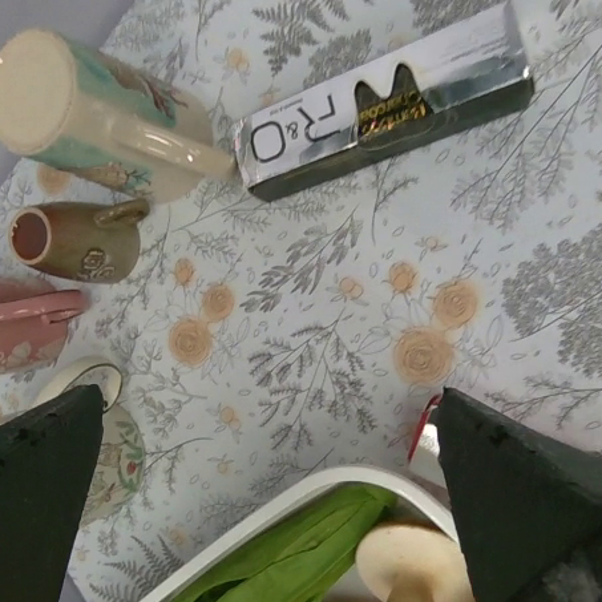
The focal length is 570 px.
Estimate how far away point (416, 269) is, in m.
0.39
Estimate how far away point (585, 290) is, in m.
0.34
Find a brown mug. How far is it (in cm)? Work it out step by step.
Pixel: (73, 238)
Opposite edges: (9, 241), (140, 241)
Apparent size = 140 − 9 = 131 px
Actual size ≈ 9.8 cm
Distance = focal length × actual size / apparent size = 570 × 9.8 / 131 = 42.6 cm
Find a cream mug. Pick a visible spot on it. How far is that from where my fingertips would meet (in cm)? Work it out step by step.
Where the fingertips would meet: pixel (265, 397), depth ≈ 14.9 cm
Cream mug: pixel (85, 116), depth ≈ 33.2 cm
Forward = object depth − fingertip depth = 33.2 − 14.9 = 18.3 cm
Right of the fingertips ≈ -10.8 cm
Down from the fingertips ≈ -14.1 cm
Straight-line distance = √(forward² + right² + down²) = √(18.3² + (-10.8)² + (-14.1)²) = 25.5 cm
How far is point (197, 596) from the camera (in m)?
0.39
